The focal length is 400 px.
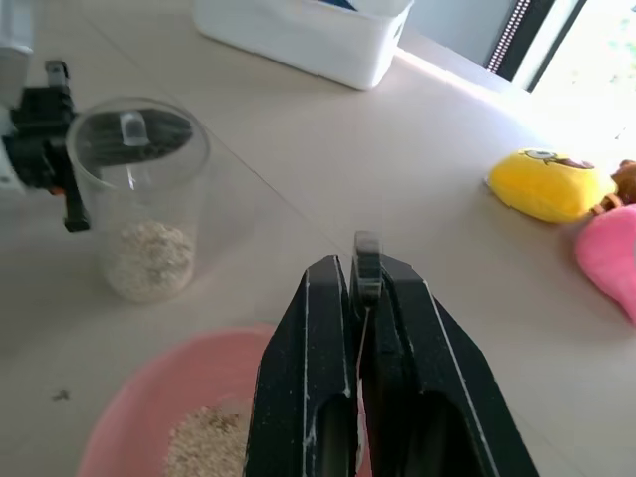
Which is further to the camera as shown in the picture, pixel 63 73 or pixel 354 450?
pixel 63 73

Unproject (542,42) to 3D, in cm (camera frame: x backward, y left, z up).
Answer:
(-85.1, -48.7, 42.6)

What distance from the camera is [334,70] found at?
18.12 inches

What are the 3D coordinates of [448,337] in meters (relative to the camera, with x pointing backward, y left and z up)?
(-0.065, -0.022, -0.016)

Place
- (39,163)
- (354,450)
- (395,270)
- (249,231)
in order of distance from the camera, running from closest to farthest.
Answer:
1. (354,450)
2. (395,270)
3. (39,163)
4. (249,231)

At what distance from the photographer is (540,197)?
33.9 centimetres

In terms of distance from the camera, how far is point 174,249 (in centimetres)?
24.1

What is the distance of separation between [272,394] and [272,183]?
0.29 meters

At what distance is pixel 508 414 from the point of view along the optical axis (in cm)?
5.7

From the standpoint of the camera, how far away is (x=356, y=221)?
325mm

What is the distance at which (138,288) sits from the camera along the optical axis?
9.66 inches

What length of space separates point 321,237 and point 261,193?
2.63 inches

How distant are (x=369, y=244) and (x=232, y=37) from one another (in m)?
0.49

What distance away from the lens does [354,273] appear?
7.4cm

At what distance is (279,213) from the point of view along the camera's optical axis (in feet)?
1.05

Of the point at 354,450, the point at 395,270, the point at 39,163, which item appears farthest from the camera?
the point at 39,163

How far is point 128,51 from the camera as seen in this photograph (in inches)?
17.57

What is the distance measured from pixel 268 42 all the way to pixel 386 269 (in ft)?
1.52

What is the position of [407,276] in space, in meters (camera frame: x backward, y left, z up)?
(-0.078, -0.018, -0.008)

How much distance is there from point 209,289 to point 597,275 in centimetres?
29.8

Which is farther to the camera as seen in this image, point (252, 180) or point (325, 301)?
point (252, 180)

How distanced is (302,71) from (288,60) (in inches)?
0.96

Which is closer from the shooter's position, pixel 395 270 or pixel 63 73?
pixel 395 270
